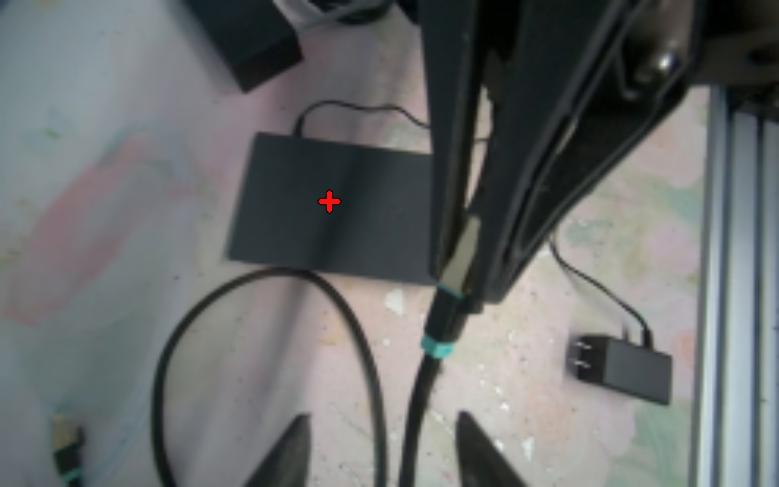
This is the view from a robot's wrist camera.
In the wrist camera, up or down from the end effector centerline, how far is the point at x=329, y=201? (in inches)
1.3 inches up
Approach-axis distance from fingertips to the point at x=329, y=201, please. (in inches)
6.0 inches
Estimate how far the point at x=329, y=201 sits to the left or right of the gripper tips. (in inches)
1.4 inches to the left
